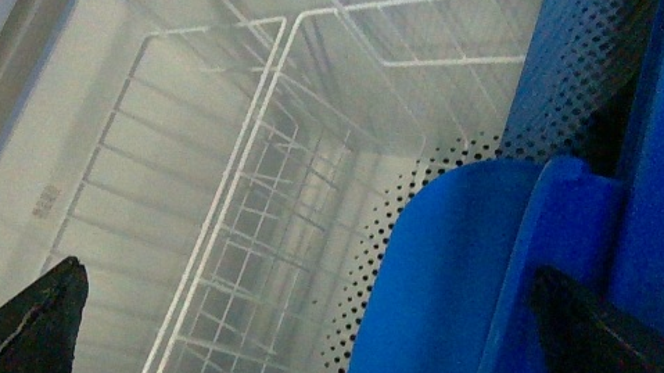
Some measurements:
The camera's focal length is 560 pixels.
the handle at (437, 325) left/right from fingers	2.7 centimeters right
